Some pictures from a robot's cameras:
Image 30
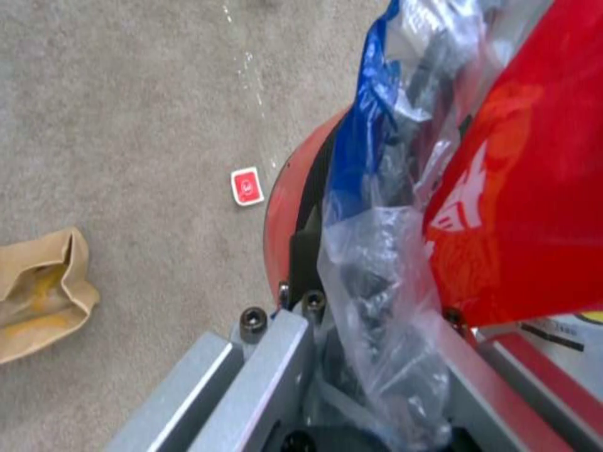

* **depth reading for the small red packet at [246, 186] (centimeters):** 52.7
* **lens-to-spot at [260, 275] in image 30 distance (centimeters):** 50.9
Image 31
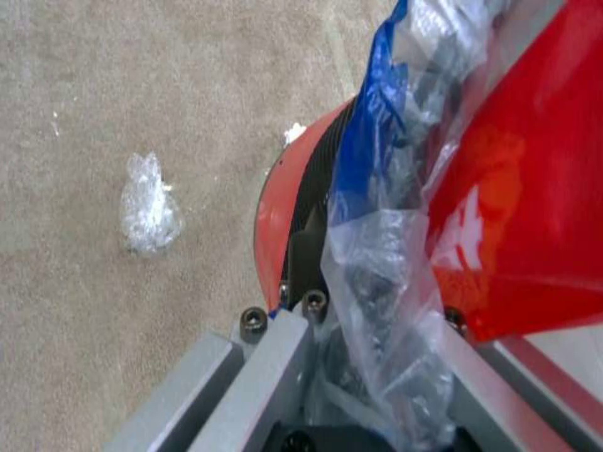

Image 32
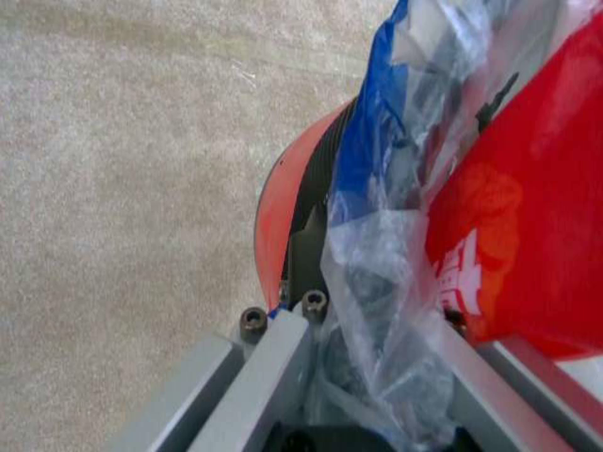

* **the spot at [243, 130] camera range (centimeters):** 59.5
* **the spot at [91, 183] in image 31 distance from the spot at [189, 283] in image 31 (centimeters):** 17.5
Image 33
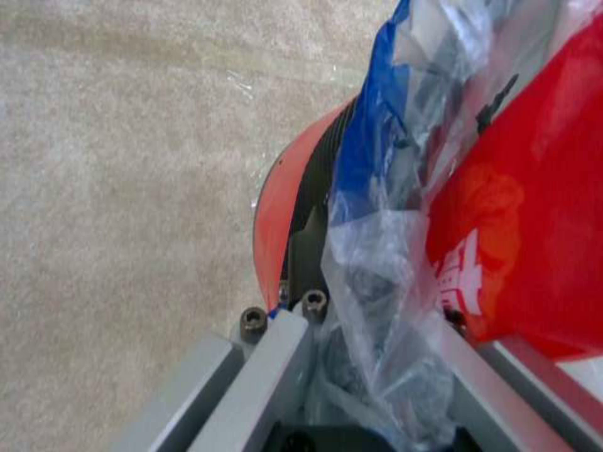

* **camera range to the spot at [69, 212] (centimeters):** 44.2
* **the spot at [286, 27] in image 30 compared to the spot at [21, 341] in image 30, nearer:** spot at [21, 341] in image 30
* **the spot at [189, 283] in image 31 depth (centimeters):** 46.8
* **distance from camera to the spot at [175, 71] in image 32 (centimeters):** 56.4
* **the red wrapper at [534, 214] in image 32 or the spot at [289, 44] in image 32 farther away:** spot at [289, 44] in image 32
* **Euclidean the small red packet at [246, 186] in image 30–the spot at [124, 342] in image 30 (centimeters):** 25.1
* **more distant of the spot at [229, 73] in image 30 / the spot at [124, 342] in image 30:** spot at [229, 73] in image 30
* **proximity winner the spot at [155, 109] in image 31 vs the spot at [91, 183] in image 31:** spot at [91, 183] in image 31
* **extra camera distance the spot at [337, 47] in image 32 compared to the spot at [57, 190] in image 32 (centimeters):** 34.4
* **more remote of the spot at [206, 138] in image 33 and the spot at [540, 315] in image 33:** spot at [206, 138] in image 33
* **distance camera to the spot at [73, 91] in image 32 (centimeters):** 47.9
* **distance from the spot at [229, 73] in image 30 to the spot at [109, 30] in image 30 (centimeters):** 19.5
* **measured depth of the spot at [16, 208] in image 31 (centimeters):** 39.8
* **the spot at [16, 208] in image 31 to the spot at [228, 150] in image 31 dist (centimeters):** 30.4
